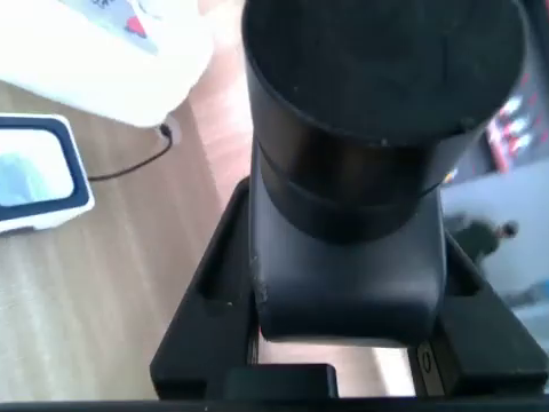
**Question:** Need depth of the surface at (1,212) from the camera. No need to be exact. Answer in a sentence.
**Answer:** The distance from the camera to the surface at (1,212) is 30 centimeters.

**Question:** Work out whether the surface at (161,90) or the surface at (80,363) is the more distant one. Answer in a sentence.
**Answer:** As for the surface at (161,90) and the surface at (80,363), the farther away is the surface at (161,90).

**Question:** Which is the far one, the surface at (231,309) or the surface at (109,149)? Answer in a sentence.
**Answer:** Depth comparison of the surface at (231,309) and the surface at (109,149): the farther is the surface at (109,149).

**Question:** Is the surface at (180,133) nearer the camera than the surface at (103,198), or is it the reverse? Answer in a sentence.
**Answer:** In this photo, of the surface at (180,133) and the surface at (103,198), the one closer to the camera is the surface at (103,198).

**Question:** How far from the surface at (161,90) is the surface at (80,363)? No need to be exact. Answer in a sentence.
**Answer:** The real-world distance between the surface at (80,363) and the surface at (161,90) is approximately 33 centimeters.

**Question:** In the actual world, the surface at (109,149) is how far from the surface at (103,198)? No need to be exact. Answer in a sentence.
**Answer:** The distance of the surface at (109,149) from the surface at (103,198) is about 7 centimeters.

